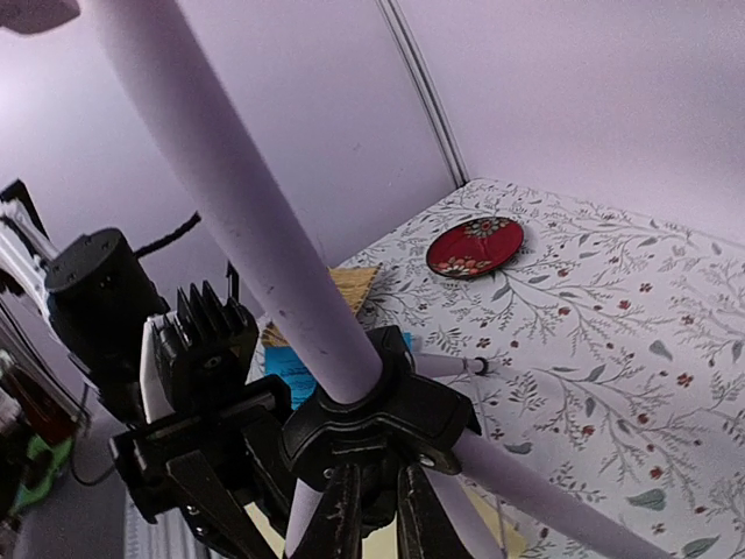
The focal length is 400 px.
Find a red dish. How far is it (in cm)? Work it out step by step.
Position in the image: (482, 243)
Endpoints: (431, 269), (520, 225)
Size in pixels = √((520 - 431)² + (269 - 225)²) = 99 px
True size ≈ 15.8 cm
Depth = focal length · true size / size in pixels = 400 · 15.8 / 99 = 63.8 cm
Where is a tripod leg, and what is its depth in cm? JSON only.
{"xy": [490, 466], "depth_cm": 10.6}
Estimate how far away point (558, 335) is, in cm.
41.2
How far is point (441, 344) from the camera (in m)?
0.485
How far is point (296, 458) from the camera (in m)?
0.109
